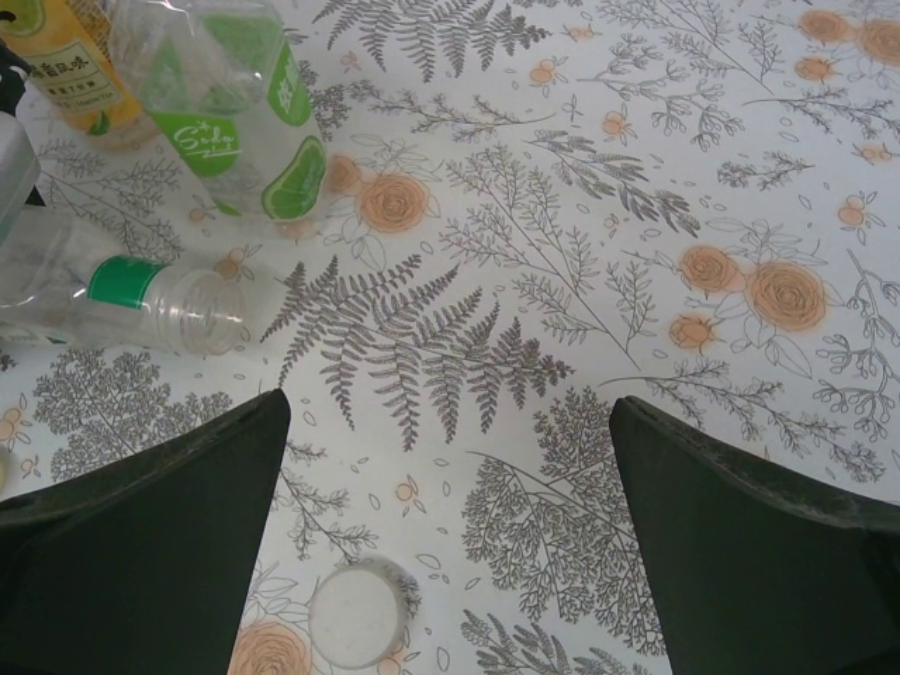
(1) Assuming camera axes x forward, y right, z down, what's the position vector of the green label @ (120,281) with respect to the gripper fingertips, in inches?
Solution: [3.6, -5.7, -1.7]
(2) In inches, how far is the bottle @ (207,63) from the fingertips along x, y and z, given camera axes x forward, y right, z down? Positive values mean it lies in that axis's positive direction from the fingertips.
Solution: [2.1, -3.5, -4.7]
